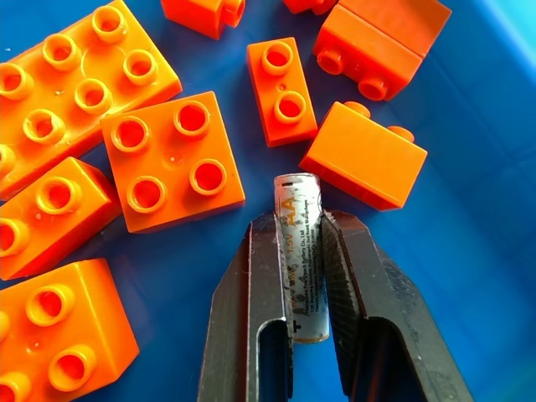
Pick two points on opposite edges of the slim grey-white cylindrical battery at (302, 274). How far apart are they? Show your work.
Actual span ≈ 4.6 cm
Edge pixels: (296, 173), (307, 342)
Apparent span = √((307 − 296)² + (342 − 173)²) = 169 px
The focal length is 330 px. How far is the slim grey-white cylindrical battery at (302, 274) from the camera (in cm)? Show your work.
Depth = focal length × actual span / apparent span = 330 × 4.6 / 169 = 9.0 cm
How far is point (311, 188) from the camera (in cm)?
8.7
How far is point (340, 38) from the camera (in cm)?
9.8
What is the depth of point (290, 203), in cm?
8.7
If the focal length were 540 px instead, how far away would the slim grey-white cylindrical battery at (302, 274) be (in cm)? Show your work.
Depth = focal length × actual span / apparent span = 540 × 4.6 / 169 = 14.7 cm
